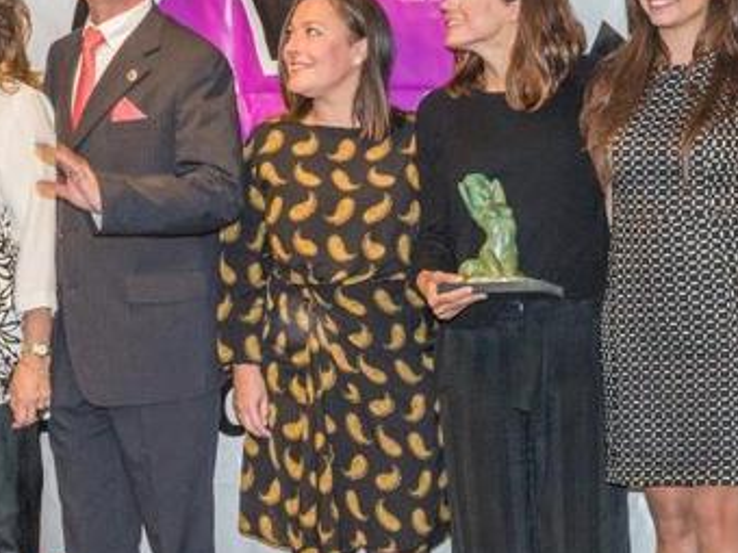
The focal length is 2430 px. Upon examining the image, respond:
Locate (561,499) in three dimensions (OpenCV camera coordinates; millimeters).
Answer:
(368, 429, 4639)

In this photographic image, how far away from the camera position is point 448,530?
480cm

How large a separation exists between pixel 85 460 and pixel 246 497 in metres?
0.34

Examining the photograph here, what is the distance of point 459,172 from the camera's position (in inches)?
182

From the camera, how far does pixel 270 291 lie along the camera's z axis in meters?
4.85

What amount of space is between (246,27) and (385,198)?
668 millimetres

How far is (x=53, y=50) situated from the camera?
5.15 metres

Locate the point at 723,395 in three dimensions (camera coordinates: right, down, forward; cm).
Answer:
(65, 22, 446)

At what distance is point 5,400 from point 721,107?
160cm

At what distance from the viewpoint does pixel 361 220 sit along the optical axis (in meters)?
4.75

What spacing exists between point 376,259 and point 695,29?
0.76 meters

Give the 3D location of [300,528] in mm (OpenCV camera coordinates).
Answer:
(-135, 498, 4803)

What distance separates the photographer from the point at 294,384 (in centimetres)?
482

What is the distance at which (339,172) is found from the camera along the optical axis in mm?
4772

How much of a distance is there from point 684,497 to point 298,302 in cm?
87

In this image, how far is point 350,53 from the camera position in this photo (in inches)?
188

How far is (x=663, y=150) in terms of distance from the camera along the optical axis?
4.48 metres

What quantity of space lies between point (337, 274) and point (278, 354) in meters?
0.21
